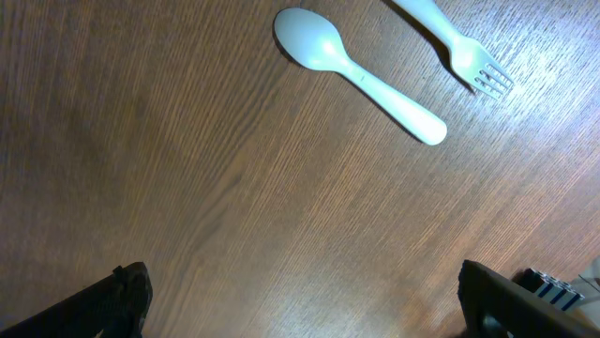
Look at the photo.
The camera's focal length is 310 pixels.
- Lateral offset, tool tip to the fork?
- 5 in right
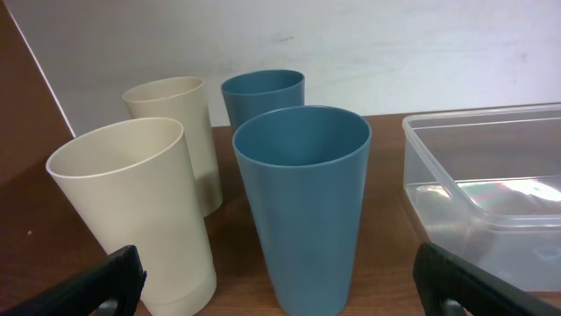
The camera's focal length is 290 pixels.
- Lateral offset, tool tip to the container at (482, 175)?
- 11 in right
